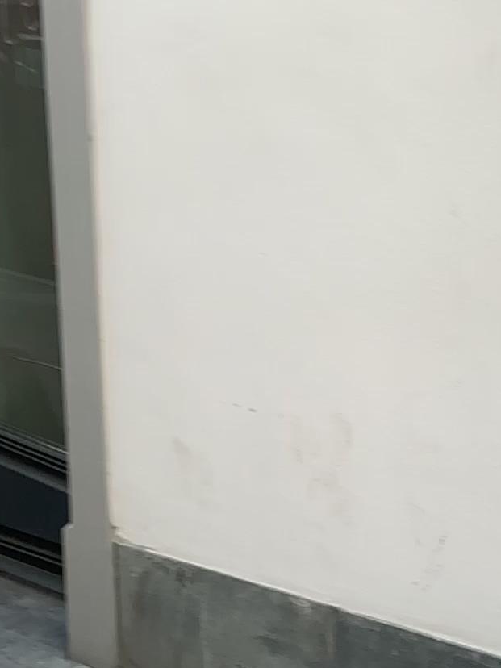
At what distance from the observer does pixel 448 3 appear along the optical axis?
1964 mm

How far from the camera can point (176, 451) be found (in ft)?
8.59

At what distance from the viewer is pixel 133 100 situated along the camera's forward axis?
2.54 meters

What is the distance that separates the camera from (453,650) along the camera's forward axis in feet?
7.05

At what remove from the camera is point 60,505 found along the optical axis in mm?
3419

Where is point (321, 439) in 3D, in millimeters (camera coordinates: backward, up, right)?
(-2303, -189, 127)

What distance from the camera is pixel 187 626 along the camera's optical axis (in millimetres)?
2683

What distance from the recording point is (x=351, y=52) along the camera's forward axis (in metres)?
2.12

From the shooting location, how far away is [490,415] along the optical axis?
2.03 m

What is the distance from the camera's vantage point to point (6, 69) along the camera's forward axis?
13.3 feet

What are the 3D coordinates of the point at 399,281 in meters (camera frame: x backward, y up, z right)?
(-2.12, 0.08, 0.24)

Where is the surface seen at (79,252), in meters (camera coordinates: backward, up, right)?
(-2.71, 0.17, -0.35)
